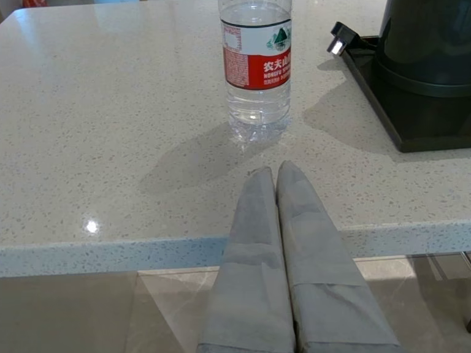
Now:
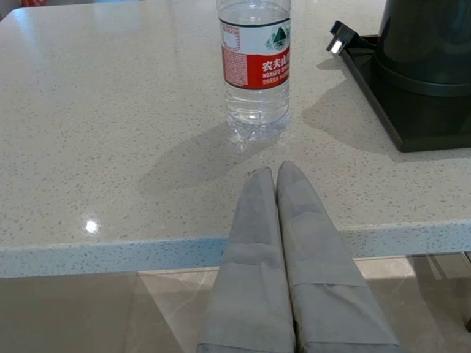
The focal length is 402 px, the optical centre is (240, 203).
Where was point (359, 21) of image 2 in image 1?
[360, 22]
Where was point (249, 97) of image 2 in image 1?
[250, 97]
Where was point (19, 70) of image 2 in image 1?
[21, 71]
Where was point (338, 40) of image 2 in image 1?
[338, 41]
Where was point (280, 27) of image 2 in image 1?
[281, 28]
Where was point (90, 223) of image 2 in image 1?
[91, 222]
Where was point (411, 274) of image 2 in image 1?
[412, 275]
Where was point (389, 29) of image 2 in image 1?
[390, 30]
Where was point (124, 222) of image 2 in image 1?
[125, 222]
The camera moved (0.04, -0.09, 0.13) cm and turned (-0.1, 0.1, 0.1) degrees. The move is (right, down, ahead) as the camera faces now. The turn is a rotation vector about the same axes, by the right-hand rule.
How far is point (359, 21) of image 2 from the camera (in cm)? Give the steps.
Match in image 1: (360, 22)
Lens distortion: small
Corrected for the turn = (360, 22) rotated by (0.1, -0.1, -0.1) degrees = (359, 21)
Disparity in x = 359 − 359 = 0 px, too small to triangulate
Depth by eye ≈ 62.9 cm
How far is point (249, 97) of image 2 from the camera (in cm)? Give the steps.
Match in image 1: (250, 97)
Lens distortion: small
Corrected for the turn = (250, 97) rotated by (0.1, -0.1, -0.1) degrees = (249, 96)
Disparity in y = 96 − 97 = -1 px, too small to triangulate
Depth by eye ≈ 37.4 cm
